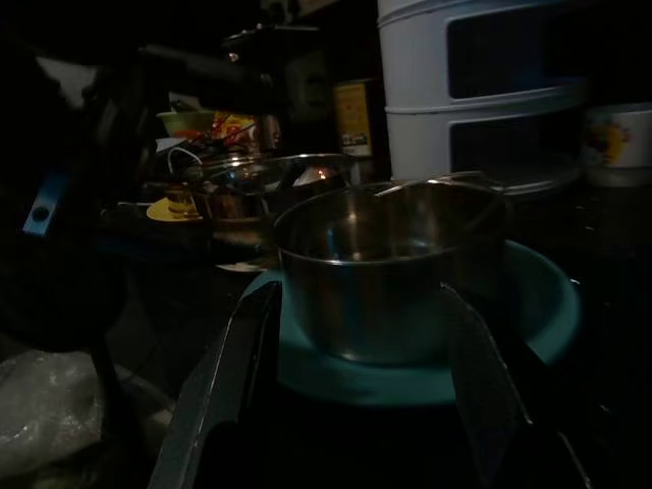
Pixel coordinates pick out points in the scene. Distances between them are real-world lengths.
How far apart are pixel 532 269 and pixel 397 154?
29.0cm

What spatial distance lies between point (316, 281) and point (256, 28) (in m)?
0.643

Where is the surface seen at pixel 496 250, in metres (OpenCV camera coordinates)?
(0.087, 0.010, 0.209)

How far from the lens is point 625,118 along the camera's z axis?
43.1 centimetres

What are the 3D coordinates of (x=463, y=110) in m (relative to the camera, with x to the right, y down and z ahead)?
(0.145, -0.126, 0.435)

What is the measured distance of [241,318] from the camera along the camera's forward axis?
8.4 cm

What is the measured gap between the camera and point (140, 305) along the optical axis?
348mm

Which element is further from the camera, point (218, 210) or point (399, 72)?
point (399, 72)

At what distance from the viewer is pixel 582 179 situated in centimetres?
48.6

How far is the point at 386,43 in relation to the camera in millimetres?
489

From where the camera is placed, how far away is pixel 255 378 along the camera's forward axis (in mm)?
73

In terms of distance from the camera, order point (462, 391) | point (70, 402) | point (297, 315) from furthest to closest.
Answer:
point (70, 402) → point (297, 315) → point (462, 391)

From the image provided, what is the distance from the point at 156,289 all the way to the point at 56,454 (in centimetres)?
79.6

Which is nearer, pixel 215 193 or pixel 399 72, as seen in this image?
pixel 215 193

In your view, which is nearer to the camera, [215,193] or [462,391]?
[462,391]

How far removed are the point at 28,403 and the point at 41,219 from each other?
1.034 m

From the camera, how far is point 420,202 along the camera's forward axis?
0.296m

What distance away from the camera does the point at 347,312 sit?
20.7 centimetres

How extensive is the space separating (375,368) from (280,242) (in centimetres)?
8.9

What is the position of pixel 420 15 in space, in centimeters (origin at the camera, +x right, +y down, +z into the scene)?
(9.9, -22.2, 43.0)

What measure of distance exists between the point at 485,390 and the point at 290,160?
1.374 ft

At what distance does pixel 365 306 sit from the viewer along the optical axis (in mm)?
201

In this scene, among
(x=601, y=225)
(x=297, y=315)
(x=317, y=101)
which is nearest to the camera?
(x=297, y=315)
